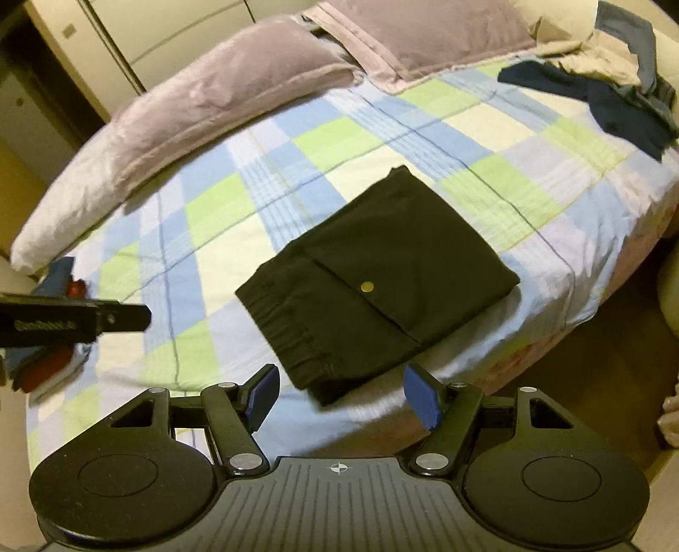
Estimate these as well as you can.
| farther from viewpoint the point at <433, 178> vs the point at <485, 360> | point at <433, 178> |
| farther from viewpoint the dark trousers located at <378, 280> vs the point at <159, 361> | point at <159, 361> |
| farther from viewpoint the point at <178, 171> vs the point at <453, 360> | point at <178, 171> |
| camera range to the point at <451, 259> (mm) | 354 |
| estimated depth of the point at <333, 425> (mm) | 347 |
